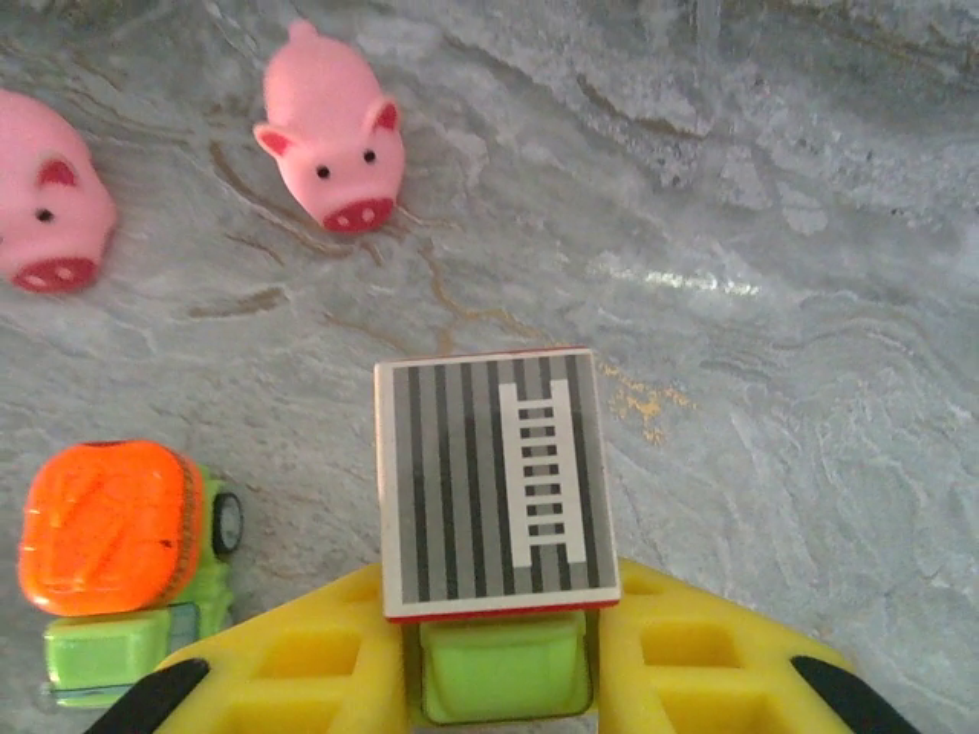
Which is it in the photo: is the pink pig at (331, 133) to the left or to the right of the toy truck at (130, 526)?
right
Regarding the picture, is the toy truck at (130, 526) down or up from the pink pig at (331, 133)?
down
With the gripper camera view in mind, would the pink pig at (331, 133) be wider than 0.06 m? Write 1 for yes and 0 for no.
0
